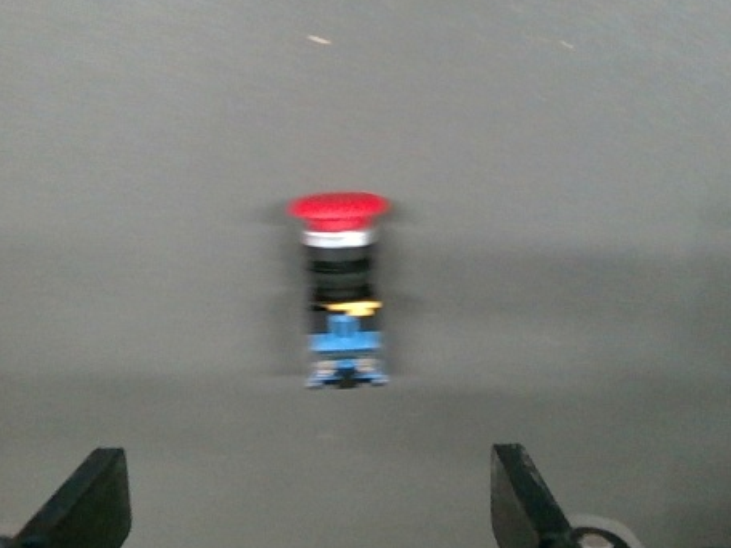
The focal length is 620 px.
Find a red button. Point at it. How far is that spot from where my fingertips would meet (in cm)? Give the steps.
Where the fingertips would meet: pixel (312, 486), depth ≈ 16.4 cm
Red button: pixel (334, 212), depth ≈ 24.0 cm
Ahead = object depth − fingertip depth = 24.0 − 16.4 = 7.6 cm
Right of the fingertips ≈ 0.4 cm
Down from the fingertips ≈ -7.8 cm
Distance = √(ahead² + right² + down²) = √(7.6² + 0.4² + (-7.8)²) = 10.9 cm
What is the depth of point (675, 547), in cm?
31.6
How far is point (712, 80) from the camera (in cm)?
26.5
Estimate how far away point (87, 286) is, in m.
0.28
